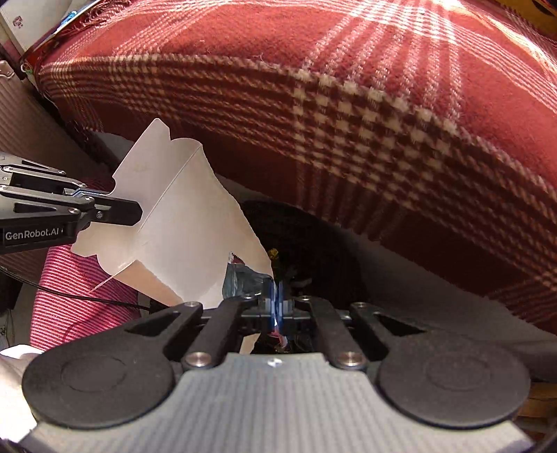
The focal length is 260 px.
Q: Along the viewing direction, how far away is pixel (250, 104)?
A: Approximately 15.4 centimetres.
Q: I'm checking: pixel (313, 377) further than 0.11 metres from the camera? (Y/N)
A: N.
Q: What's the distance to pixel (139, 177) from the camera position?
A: Approximately 17.5 centimetres.
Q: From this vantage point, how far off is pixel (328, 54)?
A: Approximately 12.0 centimetres.
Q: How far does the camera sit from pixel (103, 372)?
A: Approximately 4.3 centimetres.
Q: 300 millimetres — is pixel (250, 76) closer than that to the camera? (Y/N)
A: Y.
